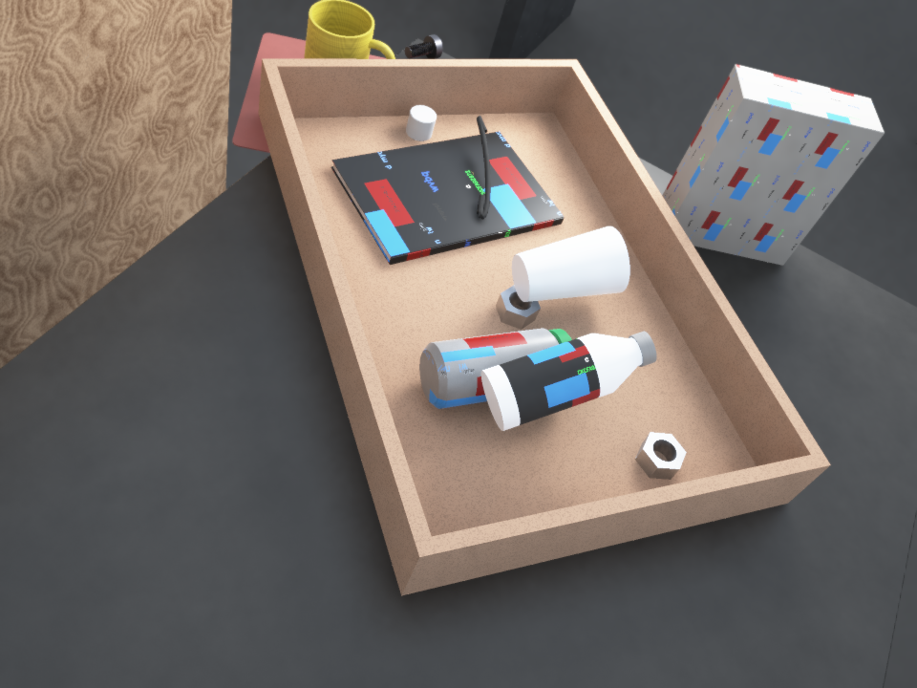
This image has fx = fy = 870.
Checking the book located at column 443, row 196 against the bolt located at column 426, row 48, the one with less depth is the book.
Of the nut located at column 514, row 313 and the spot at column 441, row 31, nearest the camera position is the nut located at column 514, row 313.
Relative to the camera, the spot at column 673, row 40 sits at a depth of 108.7 in.
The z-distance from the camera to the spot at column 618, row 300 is 37.9 in.
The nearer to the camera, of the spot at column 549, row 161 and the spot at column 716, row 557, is the spot at column 716, row 557.
